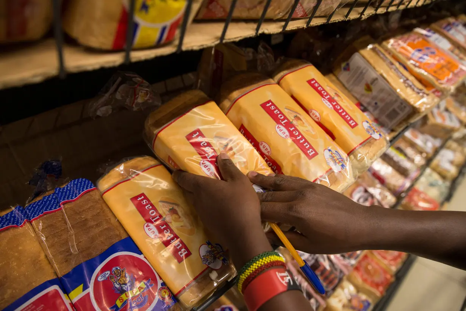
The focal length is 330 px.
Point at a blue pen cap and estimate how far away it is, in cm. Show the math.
Pixel: (312, 278)
Endpoints: (304, 260), (324, 294)
Size in the image = √((324 - 304)² + (294 - 260)²) = 39 px
Physical size ≈ 5.2 cm
Distance = focal length · physical size / size in the image = 330 · 5.2 / 39 = 44.0 cm
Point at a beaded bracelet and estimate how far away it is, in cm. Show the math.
Pixel: (258, 266)
Endpoints: (238, 280), (277, 253)
Size in the image = √((277 - 238)² + (280 - 253)²) = 47 px
Physical size ≈ 5.6 cm
Distance = focal length · physical size / size in the image = 330 · 5.6 / 47 = 39.3 cm
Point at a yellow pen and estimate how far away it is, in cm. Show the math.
Pixel: (299, 259)
Endpoints: (271, 222), (324, 293)
Size in the image = √((324 - 271)² + (293 - 222)²) = 89 px
Physical size ≈ 12.0 cm
Distance = focal length · physical size / size in the image = 330 · 12.0 / 89 = 44.5 cm
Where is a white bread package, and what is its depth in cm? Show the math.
Pixel: (283, 132)
Endpoints: (226, 81), (347, 186)
Size in the image = √((347 - 226)² + (186 - 81)²) = 160 px
Physical size ≈ 27.4 cm
Distance = focal length · physical size / size in the image = 330 · 27.4 / 160 = 56.5 cm
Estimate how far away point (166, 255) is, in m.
0.454
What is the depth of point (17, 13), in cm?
26.4
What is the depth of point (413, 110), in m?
0.699
